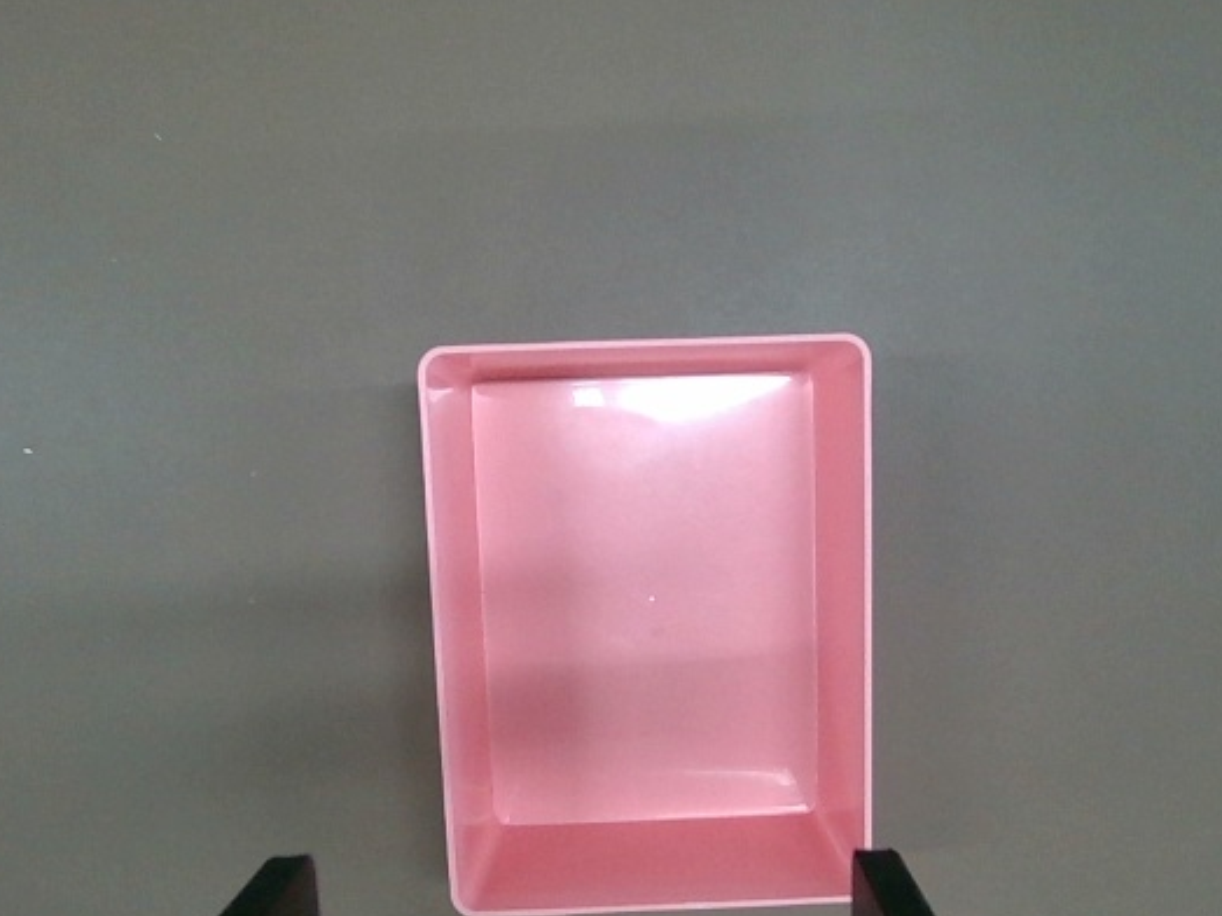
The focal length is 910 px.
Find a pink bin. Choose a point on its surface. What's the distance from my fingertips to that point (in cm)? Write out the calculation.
Where the fingertips would meet: pixel (585, 868), depth ~ 16.4 cm
Pink bin: pixel (648, 505), depth ~ 58.5 cm
Ahead = object depth - fingertip depth = 58.5 - 16.4 = 42.1 cm
Right of the fingertips ~ 1.3 cm
Down from the fingertips ~ -8.1 cm
Straight-line distance = sqrt(ahead**2 + right**2 + down**2) = sqrt(42.1**2 + 1.3**2 + (-8.1)**2) = 42.9 cm
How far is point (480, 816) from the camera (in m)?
0.565
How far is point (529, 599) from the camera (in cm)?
59.2
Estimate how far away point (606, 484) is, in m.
0.583
